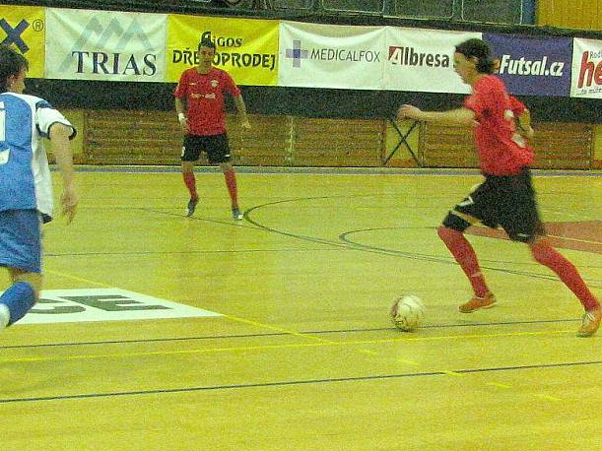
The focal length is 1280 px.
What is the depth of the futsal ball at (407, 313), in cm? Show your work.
Edges: (407, 294), (407, 331)
Actual span ≈ 22.8 cm
Span in pixels = 331 − 294 = 37 px
Depth = focal length × actual span ÷ span in pixels = 1280 × 22.8 ÷ 37 = 788.8 cm
